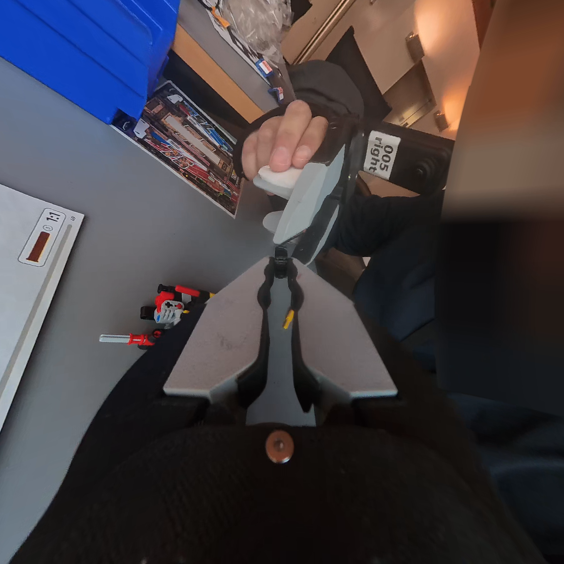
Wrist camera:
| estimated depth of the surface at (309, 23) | 423.1 cm |
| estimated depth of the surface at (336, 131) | 17.1 cm |
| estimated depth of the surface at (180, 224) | 24.9 cm |
